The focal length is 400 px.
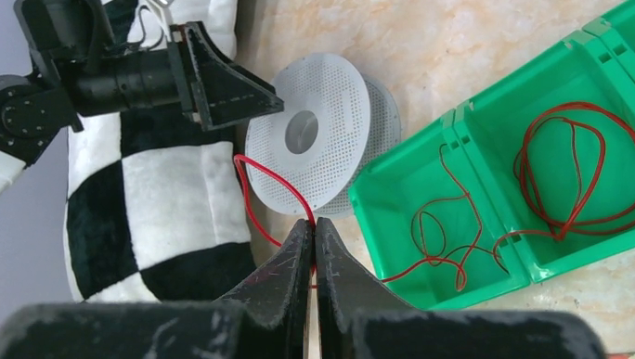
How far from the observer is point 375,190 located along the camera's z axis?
42.3cm

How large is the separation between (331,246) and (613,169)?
1.067 feet

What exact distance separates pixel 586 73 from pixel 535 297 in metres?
0.204

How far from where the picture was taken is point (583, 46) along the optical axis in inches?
11.49

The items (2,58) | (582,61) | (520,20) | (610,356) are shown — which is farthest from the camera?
(2,58)

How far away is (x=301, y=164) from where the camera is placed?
18.67 inches

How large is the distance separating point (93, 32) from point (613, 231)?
489mm

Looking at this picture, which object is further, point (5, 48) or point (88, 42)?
point (5, 48)

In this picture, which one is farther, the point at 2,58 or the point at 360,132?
the point at 2,58

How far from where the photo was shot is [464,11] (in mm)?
443

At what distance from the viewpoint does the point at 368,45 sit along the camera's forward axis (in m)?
0.526

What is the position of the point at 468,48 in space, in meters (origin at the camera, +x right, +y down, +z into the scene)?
(0.166, -0.144, 0.432)

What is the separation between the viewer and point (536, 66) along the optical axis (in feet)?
1.128

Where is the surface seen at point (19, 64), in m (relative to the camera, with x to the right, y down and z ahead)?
(-0.551, -0.213, 0.740)

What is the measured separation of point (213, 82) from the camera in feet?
1.297

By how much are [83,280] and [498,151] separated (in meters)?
0.557

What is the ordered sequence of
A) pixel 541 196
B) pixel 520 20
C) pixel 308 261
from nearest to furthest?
pixel 308 261, pixel 541 196, pixel 520 20

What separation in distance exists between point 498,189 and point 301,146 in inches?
9.79

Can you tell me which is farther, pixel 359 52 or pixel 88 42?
pixel 359 52

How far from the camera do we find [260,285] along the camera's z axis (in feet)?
0.281

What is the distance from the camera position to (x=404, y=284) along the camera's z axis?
0.379 m

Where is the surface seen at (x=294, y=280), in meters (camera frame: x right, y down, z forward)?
(-0.005, 0.022, 0.089)

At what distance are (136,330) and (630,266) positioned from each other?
38.7 cm
